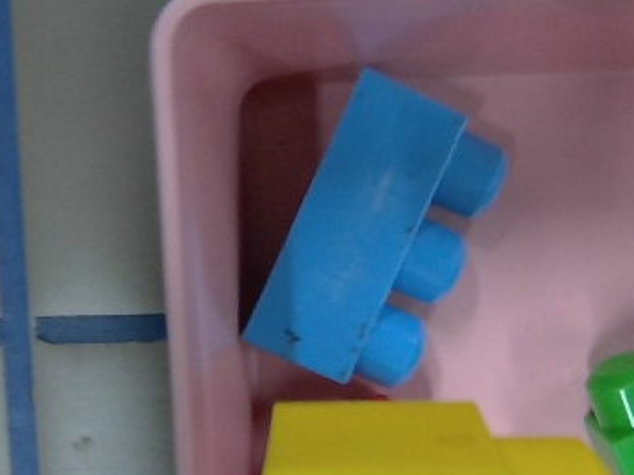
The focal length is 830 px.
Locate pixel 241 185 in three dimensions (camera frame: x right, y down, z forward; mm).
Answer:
(-27, -18, 297)

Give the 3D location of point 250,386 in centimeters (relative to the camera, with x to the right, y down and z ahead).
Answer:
(-2.4, 5.4, 29.5)

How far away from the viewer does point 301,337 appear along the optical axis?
271mm

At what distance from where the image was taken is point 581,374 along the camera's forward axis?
30.3 cm

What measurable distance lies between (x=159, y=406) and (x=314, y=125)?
11.8 centimetres

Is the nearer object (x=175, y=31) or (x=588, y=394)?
(x=175, y=31)

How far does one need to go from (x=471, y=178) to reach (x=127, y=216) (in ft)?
0.406

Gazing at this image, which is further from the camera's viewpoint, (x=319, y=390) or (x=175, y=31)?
(x=319, y=390)

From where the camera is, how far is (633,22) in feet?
0.752

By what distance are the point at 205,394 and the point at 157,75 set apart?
83 millimetres

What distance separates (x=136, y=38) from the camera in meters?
0.301

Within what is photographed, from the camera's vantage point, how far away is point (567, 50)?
0.263m

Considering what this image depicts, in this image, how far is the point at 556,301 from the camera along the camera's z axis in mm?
301

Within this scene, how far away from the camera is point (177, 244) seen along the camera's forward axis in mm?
201

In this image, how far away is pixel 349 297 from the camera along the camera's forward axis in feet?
0.885

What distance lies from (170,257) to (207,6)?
60 millimetres

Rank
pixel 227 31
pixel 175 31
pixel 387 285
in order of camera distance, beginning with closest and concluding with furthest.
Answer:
pixel 175 31, pixel 227 31, pixel 387 285

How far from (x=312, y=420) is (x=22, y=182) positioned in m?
0.201

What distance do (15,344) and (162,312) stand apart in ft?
0.177

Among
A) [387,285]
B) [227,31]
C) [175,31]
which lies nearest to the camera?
[175,31]

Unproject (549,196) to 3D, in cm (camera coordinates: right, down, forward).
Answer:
(8.5, -1.5, 30.0)

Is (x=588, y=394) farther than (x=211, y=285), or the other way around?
(x=588, y=394)

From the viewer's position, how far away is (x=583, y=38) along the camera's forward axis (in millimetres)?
247
